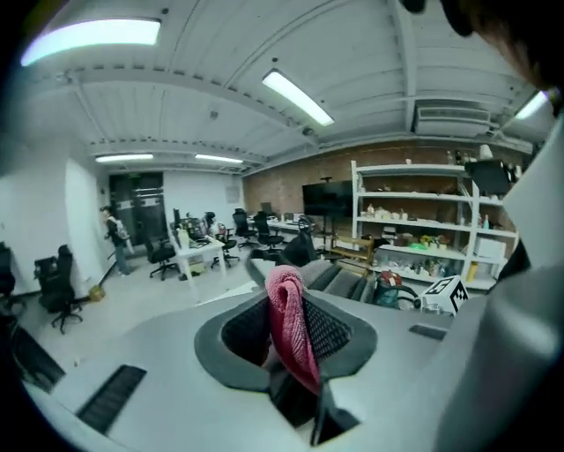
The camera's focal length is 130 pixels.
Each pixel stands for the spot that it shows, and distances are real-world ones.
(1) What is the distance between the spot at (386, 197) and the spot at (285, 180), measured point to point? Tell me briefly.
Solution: 2.79 m or so.
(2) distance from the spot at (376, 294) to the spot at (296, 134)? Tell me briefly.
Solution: Approximately 3.16 m.
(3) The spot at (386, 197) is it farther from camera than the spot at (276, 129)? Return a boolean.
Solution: False
